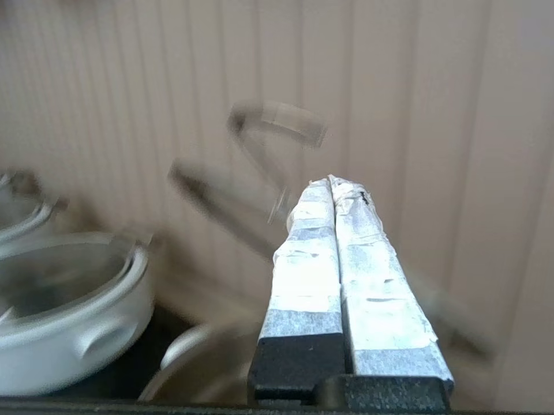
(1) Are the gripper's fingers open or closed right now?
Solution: The gripper is closed, with its two fingers pressed together.
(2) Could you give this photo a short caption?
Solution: Taped gripper beside white pots and a panelled wall
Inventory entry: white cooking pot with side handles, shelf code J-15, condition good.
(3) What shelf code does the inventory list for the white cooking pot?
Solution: The shelf code listed for the white cooking pot is J-15.
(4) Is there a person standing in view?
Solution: No, nobody is visible.
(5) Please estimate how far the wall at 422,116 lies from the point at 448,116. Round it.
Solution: About 3 centimetres
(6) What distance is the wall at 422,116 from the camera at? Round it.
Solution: About 41 centimetres
